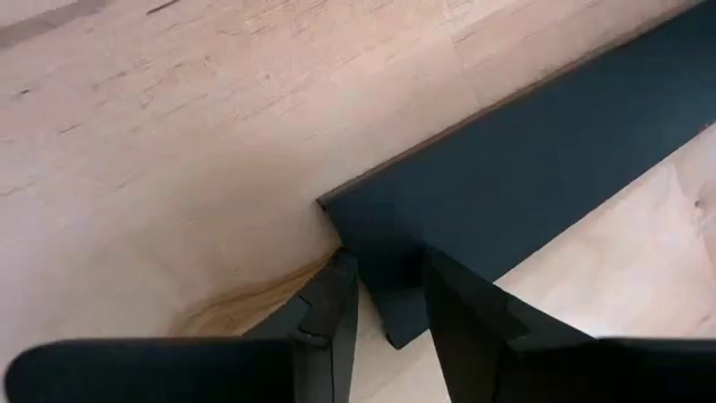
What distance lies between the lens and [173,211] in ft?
0.289

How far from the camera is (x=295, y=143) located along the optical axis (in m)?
0.096

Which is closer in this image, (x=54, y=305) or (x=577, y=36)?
(x=54, y=305)

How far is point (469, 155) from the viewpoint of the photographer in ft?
0.375

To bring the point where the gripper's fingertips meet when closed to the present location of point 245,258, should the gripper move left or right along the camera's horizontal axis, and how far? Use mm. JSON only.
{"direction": "left", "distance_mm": 41}

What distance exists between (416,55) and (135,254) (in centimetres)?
9.2

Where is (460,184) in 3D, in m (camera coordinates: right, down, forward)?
(0.031, -0.007, 0.114)

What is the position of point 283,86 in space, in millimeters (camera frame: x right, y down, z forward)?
(-20, -31, 94)

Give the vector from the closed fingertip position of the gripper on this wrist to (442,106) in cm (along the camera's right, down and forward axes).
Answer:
(1.5, -5.0, 0.3)

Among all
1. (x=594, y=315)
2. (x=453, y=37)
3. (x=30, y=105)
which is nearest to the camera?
(x=30, y=105)

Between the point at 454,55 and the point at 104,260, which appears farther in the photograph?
the point at 454,55

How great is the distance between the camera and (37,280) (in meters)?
0.080

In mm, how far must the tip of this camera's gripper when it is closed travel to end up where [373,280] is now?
7

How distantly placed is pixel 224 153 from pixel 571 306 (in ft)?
0.442

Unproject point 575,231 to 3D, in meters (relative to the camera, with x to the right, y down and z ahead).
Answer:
(0.081, 0.010, 0.136)

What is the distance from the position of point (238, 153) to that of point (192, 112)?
0.014 metres

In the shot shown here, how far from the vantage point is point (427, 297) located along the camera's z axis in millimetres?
98

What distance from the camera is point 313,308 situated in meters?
0.068

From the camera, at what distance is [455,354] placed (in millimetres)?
80

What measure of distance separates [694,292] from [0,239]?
9.76 inches

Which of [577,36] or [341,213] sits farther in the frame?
[577,36]

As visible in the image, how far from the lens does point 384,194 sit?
10.6cm

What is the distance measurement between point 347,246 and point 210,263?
3.6 cm

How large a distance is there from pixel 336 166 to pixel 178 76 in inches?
1.75

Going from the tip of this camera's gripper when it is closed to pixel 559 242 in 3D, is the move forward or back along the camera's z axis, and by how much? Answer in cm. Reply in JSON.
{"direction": "forward", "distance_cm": 2.5}

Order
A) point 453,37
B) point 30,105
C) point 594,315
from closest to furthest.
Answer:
point 30,105, point 453,37, point 594,315

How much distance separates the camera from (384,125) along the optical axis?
0.105 meters
